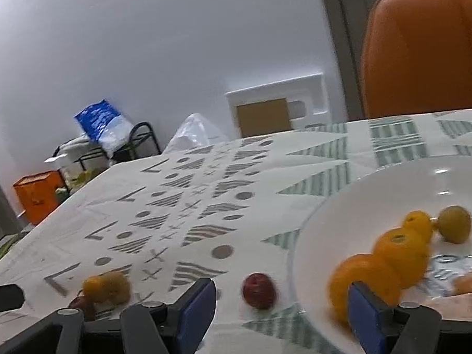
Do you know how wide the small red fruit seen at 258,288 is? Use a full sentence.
From the image, the width of the small red fruit seen at 258,288 is estimated at 23 mm.
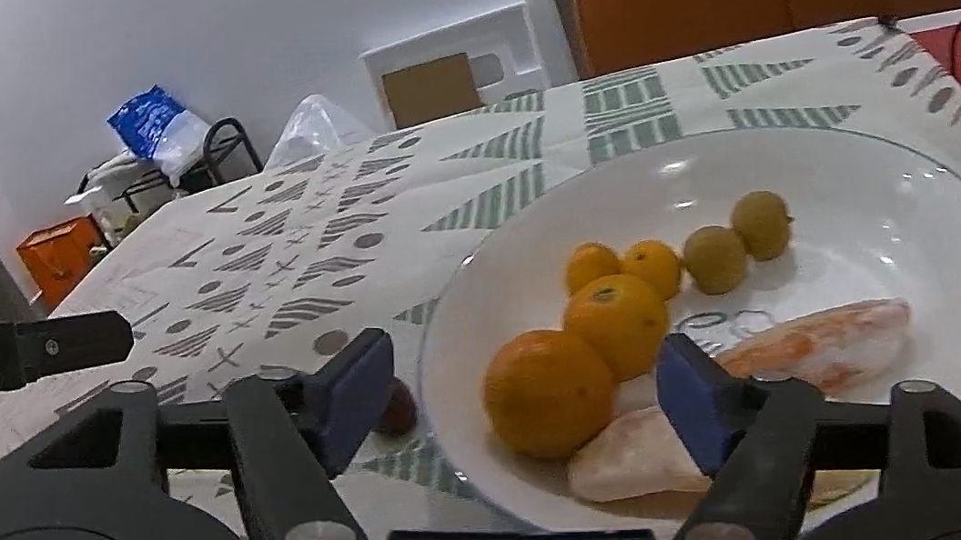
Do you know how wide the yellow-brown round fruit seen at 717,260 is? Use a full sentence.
From the image, the width of the yellow-brown round fruit seen at 717,260 is estimated at 24 mm.
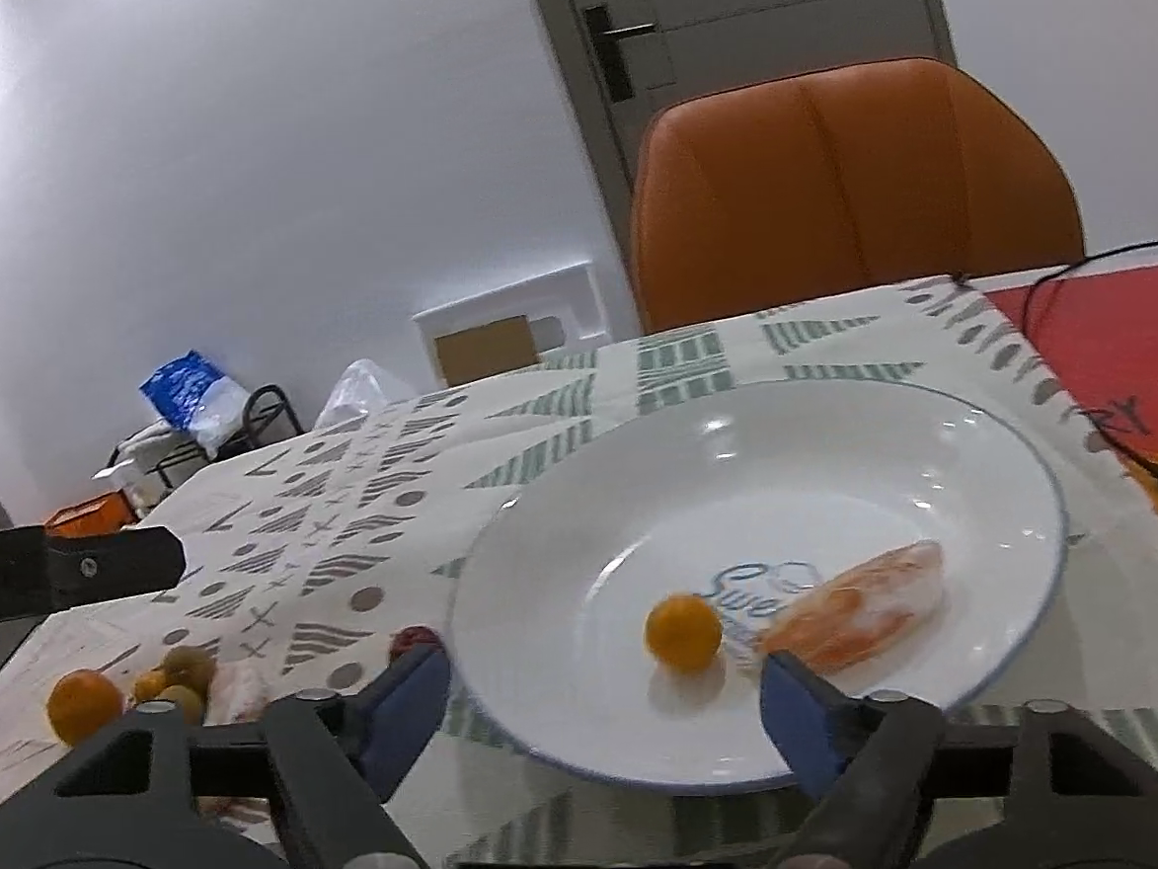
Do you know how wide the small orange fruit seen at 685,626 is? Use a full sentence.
From the image, the width of the small orange fruit seen at 685,626 is estimated at 26 mm.
